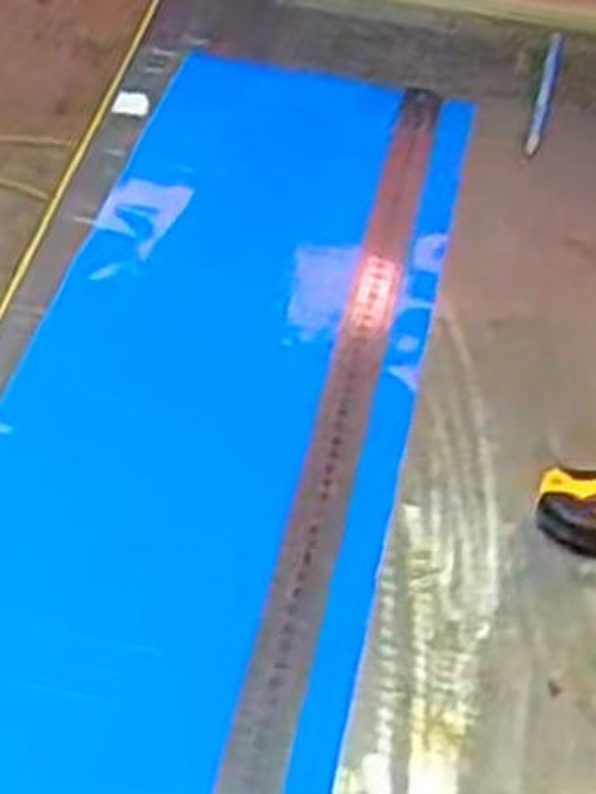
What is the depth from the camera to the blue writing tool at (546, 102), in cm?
95.8
